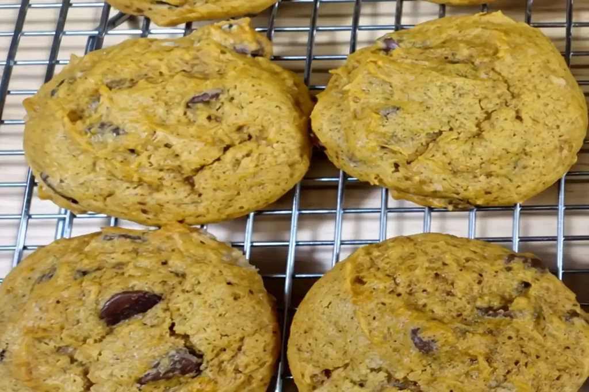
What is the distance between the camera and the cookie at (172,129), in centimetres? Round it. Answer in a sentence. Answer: I'd say 20 centimetres.
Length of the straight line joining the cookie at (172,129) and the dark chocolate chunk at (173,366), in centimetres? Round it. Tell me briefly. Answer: Best guess: 6 centimetres.
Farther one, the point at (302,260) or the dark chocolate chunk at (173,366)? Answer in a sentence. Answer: That's the point at (302,260).
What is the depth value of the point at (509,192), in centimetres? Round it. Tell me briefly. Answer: 20 centimetres.
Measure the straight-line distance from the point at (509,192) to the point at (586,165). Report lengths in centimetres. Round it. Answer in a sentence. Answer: My estimate is 3 centimetres.
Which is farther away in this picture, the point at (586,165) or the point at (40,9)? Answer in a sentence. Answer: The point at (40,9) is the farther one.
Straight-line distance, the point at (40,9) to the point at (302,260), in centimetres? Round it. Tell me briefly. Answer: About 11 centimetres, straight-line.
